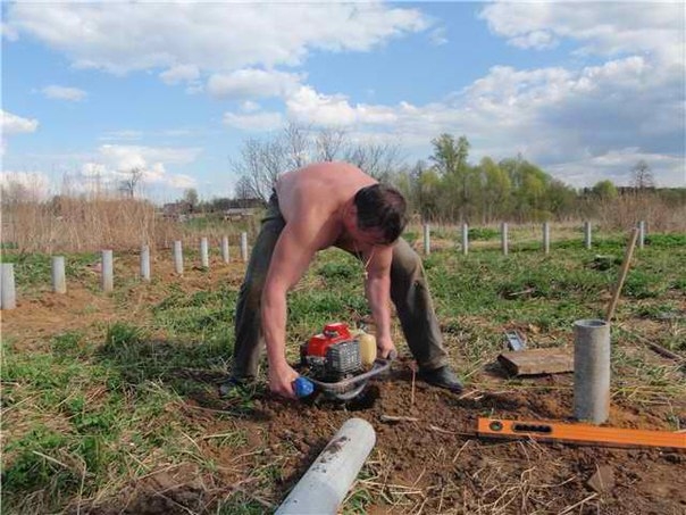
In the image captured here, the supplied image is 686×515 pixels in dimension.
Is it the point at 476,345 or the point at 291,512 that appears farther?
the point at 476,345

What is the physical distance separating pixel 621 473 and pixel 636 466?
0.12 meters

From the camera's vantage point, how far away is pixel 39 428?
127 inches

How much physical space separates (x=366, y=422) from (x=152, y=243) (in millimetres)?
15361

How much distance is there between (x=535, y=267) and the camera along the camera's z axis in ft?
37.4

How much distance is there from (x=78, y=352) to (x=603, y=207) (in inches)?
980

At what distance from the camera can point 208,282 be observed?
431 inches

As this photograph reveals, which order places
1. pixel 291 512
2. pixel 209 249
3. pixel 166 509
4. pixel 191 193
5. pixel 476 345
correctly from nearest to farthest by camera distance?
1. pixel 291 512
2. pixel 166 509
3. pixel 476 345
4. pixel 209 249
5. pixel 191 193

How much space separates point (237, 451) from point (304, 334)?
7.90 ft

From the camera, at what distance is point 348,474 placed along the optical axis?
2.64 metres

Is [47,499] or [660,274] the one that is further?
[660,274]

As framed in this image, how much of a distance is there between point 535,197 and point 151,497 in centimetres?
4302

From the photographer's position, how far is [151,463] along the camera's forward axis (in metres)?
2.96

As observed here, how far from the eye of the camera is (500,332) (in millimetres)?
5629

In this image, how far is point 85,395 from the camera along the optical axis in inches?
147

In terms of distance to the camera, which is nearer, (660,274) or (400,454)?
(400,454)

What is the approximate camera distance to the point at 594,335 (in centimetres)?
325

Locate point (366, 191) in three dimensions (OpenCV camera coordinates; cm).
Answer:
(12, -34, 311)

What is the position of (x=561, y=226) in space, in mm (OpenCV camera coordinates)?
(10730, -1505, 29562)

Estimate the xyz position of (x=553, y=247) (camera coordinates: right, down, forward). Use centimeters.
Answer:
(647, -31, 1850)

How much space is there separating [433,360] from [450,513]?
4.50 feet

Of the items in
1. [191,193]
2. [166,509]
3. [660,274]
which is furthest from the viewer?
[191,193]

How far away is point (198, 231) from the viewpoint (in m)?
19.8
